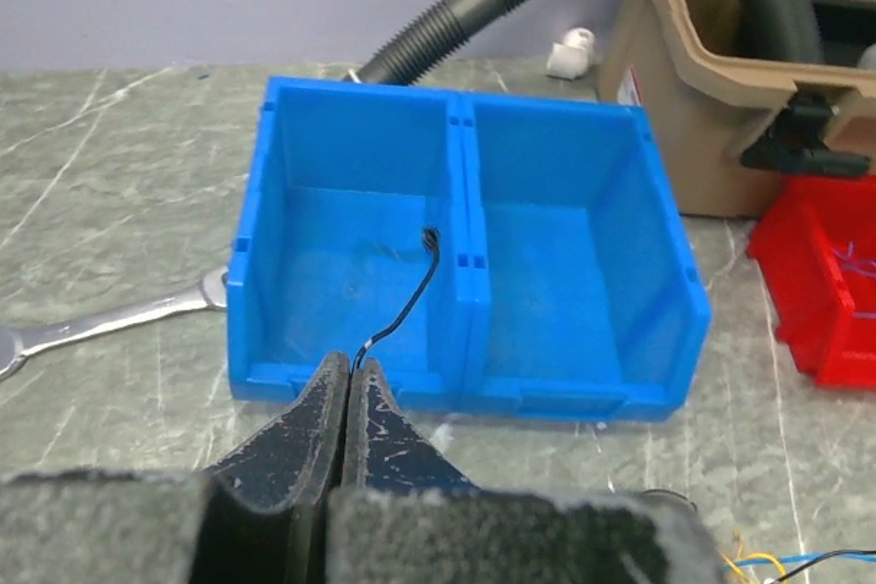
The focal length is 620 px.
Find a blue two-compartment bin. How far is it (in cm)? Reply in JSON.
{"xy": [555, 328], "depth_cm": 50.6}
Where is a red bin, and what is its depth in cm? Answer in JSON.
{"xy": [847, 227], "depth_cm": 56.4}
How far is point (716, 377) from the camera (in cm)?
49.5
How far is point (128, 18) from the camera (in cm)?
61.9
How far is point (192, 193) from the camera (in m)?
0.562
